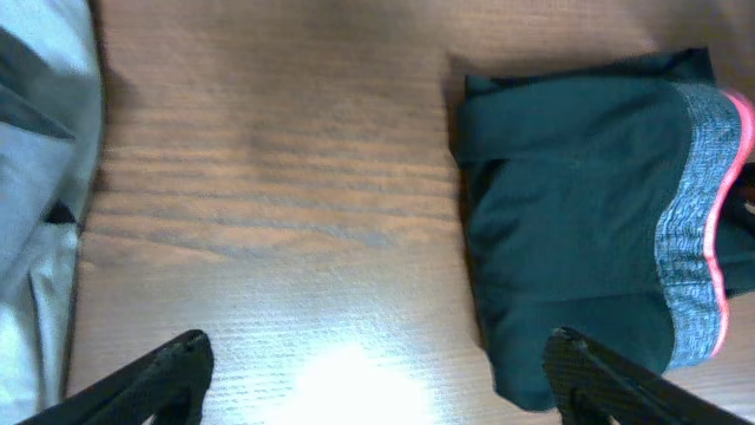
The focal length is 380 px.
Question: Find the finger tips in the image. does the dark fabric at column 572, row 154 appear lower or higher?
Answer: higher

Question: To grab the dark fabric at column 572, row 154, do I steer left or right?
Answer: right

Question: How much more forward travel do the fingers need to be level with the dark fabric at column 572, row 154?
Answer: about 16cm

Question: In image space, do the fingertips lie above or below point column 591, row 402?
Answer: above

